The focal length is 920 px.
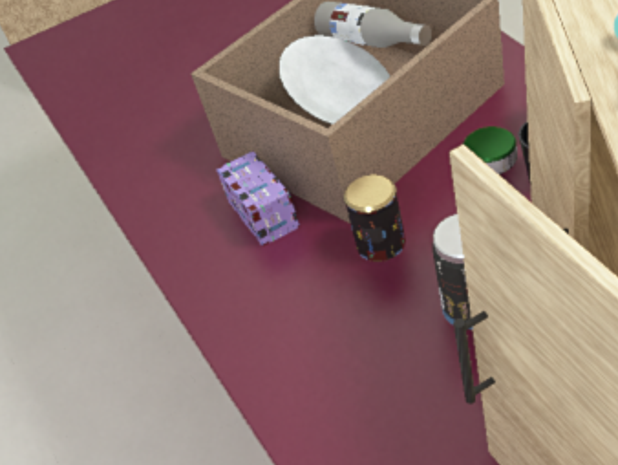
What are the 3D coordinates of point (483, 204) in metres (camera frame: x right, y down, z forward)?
(0.143, -0.023, 0.750)

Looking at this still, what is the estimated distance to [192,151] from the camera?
1637mm

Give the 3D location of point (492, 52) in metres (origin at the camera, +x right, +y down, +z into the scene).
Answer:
(0.303, -0.296, 1.526)

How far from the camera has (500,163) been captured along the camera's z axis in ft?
4.638

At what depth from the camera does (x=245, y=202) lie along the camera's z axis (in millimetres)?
1398

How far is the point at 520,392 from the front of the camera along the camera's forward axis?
0.885 metres

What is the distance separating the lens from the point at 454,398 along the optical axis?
1.155 m

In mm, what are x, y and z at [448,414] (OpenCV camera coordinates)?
(176, 229, 1139)

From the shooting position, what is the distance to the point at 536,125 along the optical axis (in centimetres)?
103.4

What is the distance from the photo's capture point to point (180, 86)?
1.784 m

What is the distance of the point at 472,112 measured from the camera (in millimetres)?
1553

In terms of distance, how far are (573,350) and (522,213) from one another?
12.4cm

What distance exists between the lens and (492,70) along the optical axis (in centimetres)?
154.7
